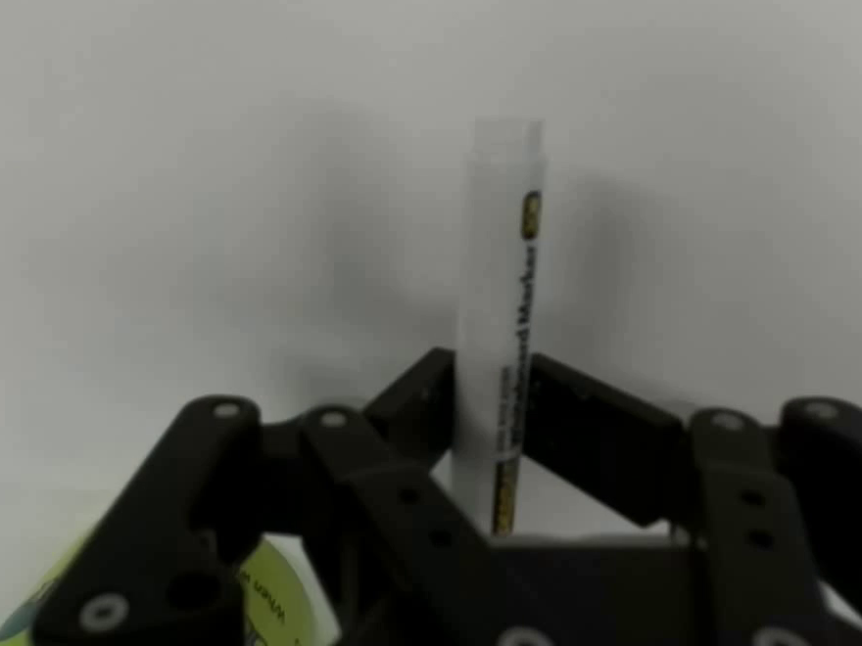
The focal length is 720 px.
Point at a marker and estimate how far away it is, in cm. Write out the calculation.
Position in the image: (504, 284)
Edge pixels: (456, 323), (529, 329)
Apparent size = √((529 - 456)² + (329 - 323)²) = 73 px
Physical size ≈ 1.4 cm
Depth = focal length · physical size / apparent size = 720 · 1.4 / 73 = 13.8 cm
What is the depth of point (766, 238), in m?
0.171
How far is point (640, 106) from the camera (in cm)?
16.7
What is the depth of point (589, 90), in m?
0.168
